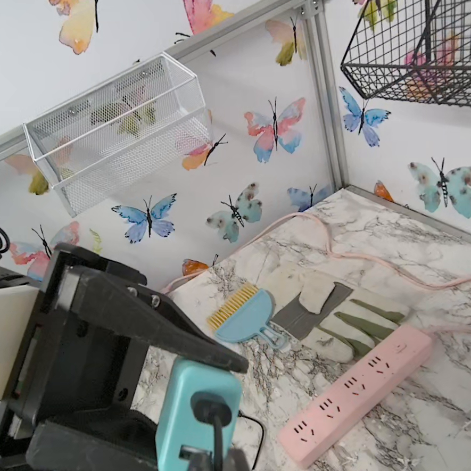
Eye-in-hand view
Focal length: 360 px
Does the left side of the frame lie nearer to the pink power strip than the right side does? No.
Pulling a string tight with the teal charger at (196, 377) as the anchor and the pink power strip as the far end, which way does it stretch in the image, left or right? Right.
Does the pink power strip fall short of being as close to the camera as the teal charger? Yes.
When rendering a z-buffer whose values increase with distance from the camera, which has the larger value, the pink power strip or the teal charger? The pink power strip.
